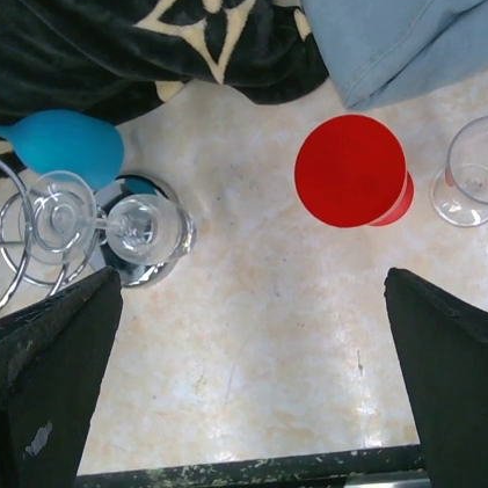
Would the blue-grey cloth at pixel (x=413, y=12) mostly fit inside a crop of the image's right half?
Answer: yes
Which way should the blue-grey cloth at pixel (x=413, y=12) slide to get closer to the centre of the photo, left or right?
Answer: left
